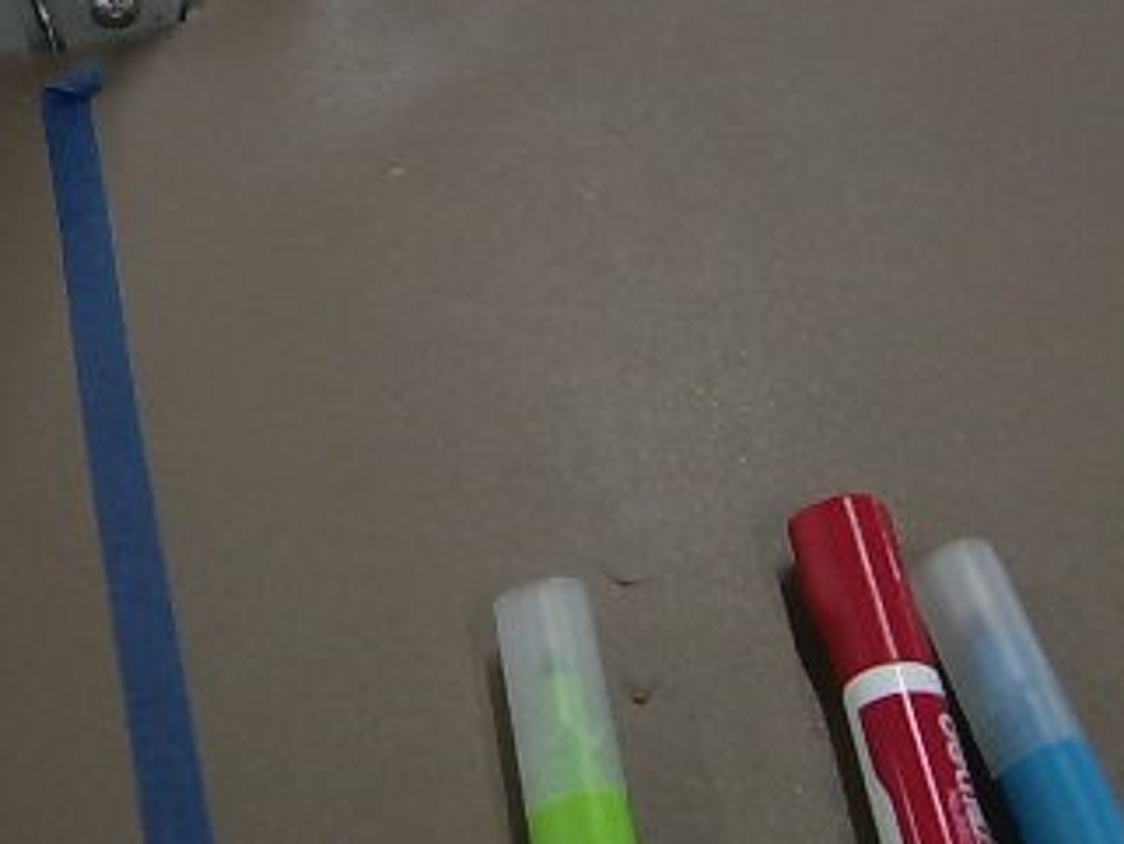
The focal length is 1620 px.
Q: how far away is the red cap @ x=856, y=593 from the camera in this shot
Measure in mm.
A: The camera is 255 mm from the red cap @ x=856, y=593.
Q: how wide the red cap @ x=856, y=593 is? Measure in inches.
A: 0.6 in
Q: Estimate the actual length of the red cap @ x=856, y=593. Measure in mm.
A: It's about 29 mm long.
